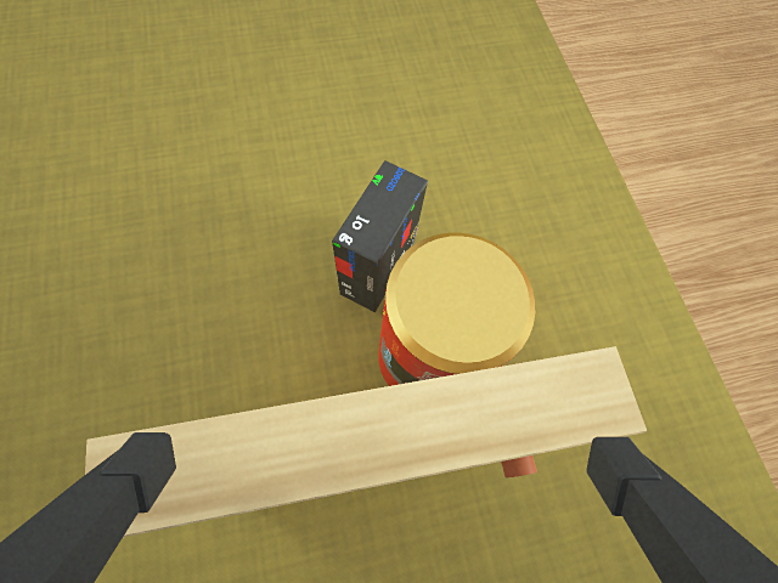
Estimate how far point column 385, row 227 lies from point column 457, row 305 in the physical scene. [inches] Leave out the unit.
2.9

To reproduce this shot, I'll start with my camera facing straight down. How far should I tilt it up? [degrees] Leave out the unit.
21

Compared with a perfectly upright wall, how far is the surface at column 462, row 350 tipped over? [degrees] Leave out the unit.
90

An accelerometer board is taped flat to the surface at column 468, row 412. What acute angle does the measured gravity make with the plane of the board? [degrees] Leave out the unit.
90

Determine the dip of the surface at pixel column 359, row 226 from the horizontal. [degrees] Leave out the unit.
0

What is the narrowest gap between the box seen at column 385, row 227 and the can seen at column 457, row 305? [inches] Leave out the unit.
0.6

